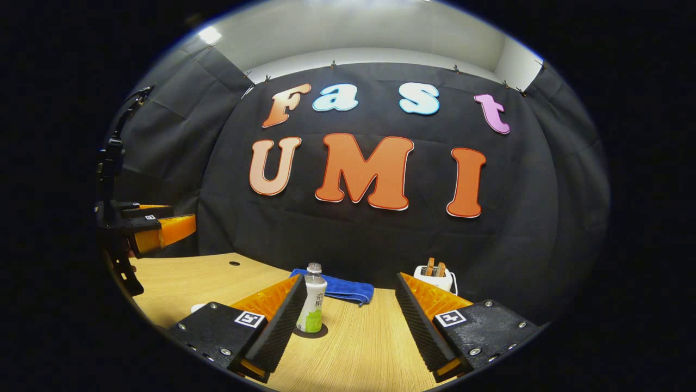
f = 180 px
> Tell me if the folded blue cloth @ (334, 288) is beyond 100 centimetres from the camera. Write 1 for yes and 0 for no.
0
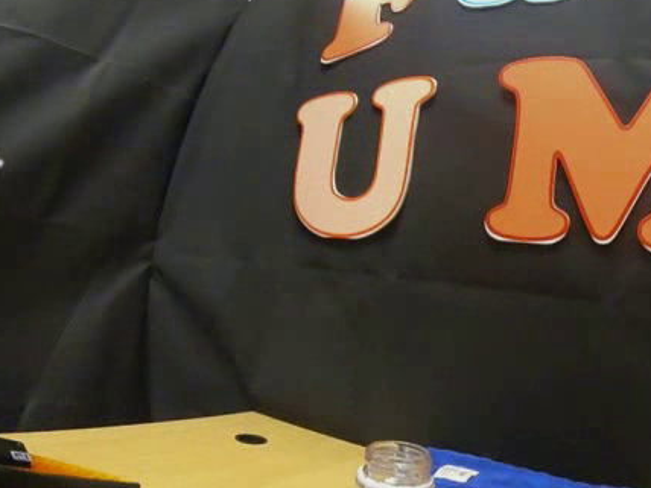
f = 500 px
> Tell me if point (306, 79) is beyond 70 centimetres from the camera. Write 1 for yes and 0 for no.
1
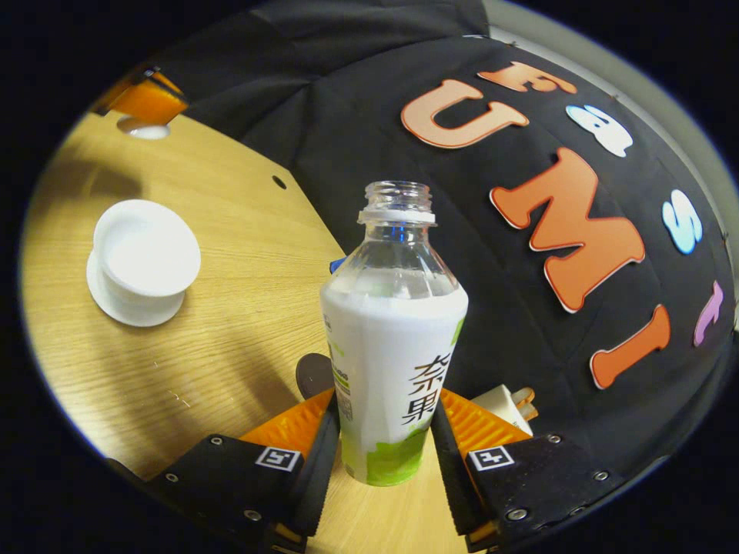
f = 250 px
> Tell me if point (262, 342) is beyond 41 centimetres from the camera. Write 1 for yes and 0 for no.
0
